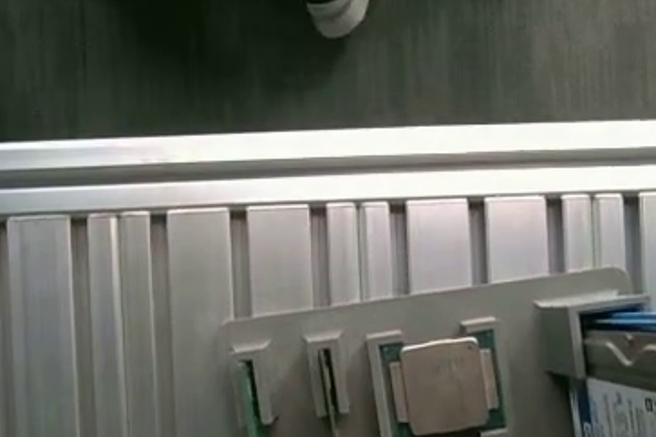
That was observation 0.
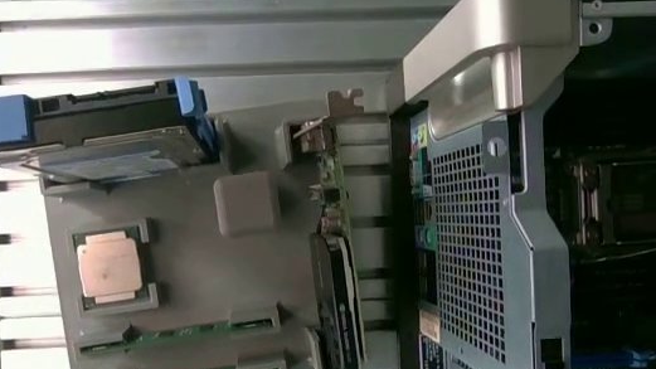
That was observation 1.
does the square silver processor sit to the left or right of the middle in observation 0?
Right.

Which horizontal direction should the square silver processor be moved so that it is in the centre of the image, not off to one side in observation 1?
Right.

